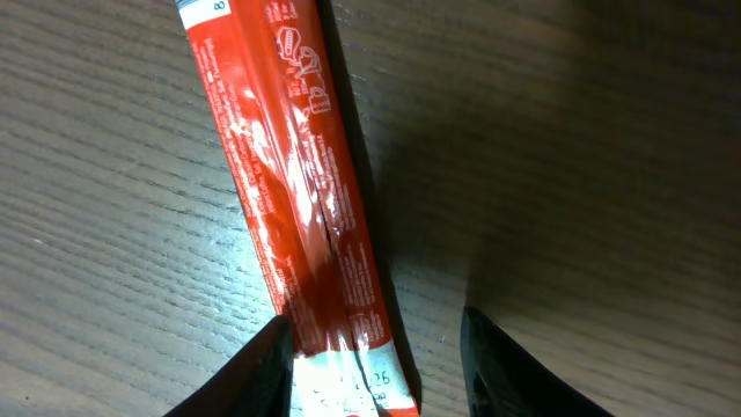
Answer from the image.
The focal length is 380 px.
Compute the depth of the red snack packet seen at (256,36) in camera coordinates. Answer: about 8 cm
Tell me whether the red snack packet sits left of the fingers. Write 1 for yes and 0 for no. Answer: 1
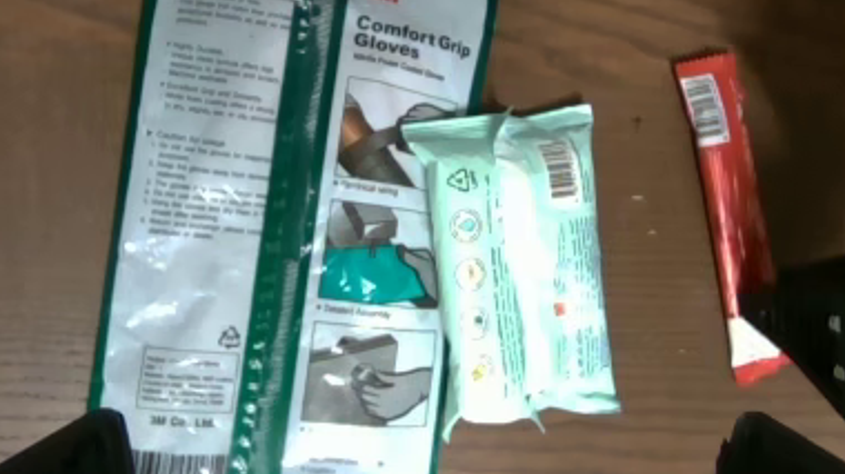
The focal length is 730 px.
Compute the depth of the thin red packet seen at (710,85) in camera coordinates. Answer: about 34 cm
Tell me whether the thin red packet seen at (710,85) sits left of the fingers. Write 1 for yes and 0 for no. Answer: 0
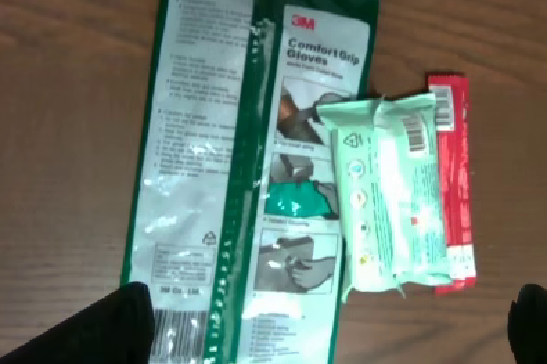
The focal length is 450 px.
Compute the depth of the thin red packet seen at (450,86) in camera coordinates. Answer: about 32 cm
Tell me whether the thin red packet sits left of the fingers. Write 1 for yes and 0 for no. Answer: 0
